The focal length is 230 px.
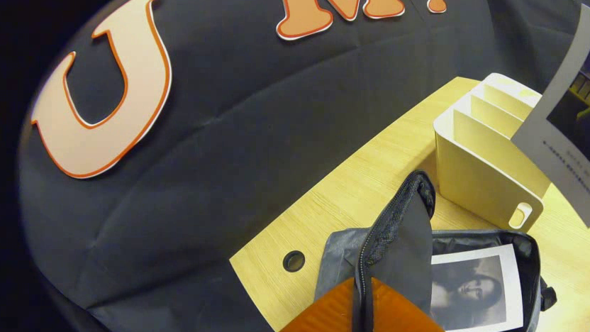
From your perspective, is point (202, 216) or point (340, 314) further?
point (202, 216)

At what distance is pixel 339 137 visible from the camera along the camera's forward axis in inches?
22.85

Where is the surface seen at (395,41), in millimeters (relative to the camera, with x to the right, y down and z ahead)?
(235, -395, 485)

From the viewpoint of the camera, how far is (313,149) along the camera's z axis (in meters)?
0.548

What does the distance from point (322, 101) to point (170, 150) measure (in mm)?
325

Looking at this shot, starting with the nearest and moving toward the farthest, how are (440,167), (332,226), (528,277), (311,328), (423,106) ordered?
(311,328) → (528,277) → (440,167) → (332,226) → (423,106)

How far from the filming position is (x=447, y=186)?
392mm

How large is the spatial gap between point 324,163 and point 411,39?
49.7cm

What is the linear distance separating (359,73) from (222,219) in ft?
1.620

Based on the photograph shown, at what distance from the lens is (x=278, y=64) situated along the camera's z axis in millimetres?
370

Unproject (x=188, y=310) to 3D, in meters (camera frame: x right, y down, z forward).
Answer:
(-0.360, 0.449, 0.491)

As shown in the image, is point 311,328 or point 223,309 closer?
point 311,328

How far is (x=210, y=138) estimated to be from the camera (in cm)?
37.5

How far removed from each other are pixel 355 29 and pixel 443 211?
503mm

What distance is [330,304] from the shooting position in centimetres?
9.3

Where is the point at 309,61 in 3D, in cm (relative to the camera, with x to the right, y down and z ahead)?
(1.5, -23.1, 40.0)

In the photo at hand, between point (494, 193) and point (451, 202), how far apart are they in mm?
148

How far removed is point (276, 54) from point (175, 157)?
25.3 cm

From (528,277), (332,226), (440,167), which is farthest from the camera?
(332,226)

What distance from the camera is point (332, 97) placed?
1.613 ft

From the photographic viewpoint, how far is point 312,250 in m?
0.482

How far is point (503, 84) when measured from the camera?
0.350 m

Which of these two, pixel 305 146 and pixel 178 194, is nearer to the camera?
pixel 178 194
